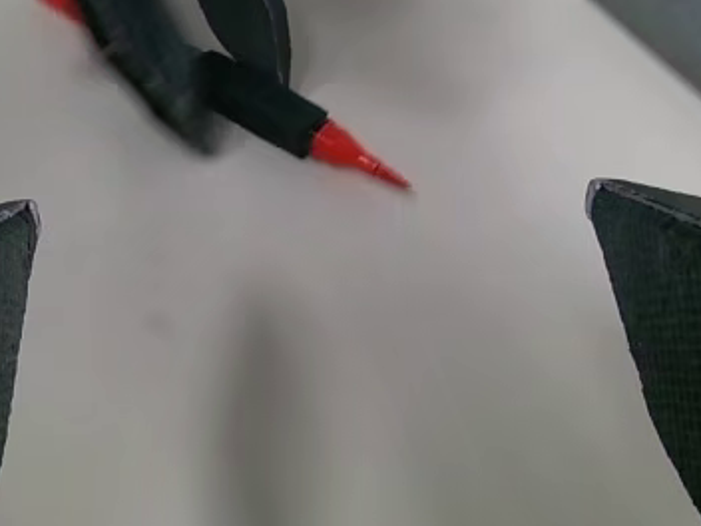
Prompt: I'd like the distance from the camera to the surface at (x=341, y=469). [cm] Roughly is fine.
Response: 17 cm

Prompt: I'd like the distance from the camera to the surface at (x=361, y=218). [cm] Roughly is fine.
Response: 21 cm

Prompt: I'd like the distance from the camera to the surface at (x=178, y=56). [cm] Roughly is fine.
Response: 20 cm

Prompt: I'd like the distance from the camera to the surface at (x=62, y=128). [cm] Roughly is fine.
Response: 21 cm

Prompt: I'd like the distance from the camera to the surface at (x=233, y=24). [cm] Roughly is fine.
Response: 22 cm

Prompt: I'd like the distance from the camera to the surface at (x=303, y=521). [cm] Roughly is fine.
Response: 16 cm

